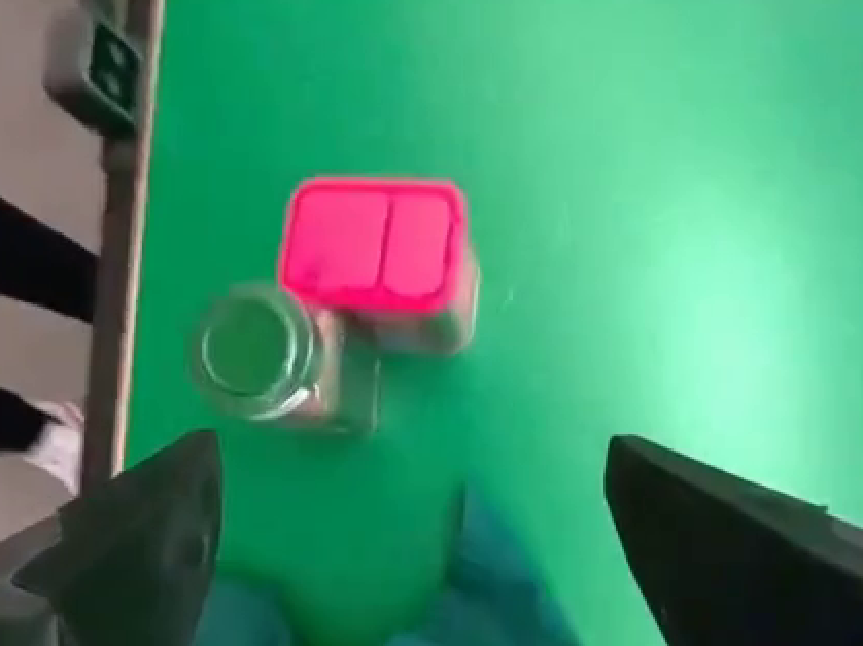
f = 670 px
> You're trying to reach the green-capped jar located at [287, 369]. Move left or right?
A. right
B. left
B
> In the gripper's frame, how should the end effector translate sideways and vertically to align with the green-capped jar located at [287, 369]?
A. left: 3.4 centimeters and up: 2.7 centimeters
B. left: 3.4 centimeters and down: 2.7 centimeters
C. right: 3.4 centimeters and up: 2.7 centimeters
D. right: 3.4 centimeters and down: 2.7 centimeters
B
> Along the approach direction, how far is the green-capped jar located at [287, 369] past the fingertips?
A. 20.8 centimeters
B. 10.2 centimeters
B
